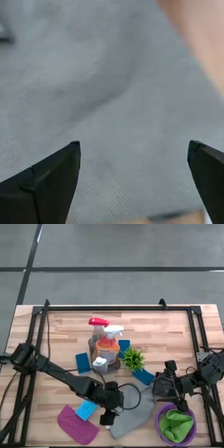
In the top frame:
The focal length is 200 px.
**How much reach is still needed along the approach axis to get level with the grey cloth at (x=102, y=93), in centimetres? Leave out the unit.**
6.0

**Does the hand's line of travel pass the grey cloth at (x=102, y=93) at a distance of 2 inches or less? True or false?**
True

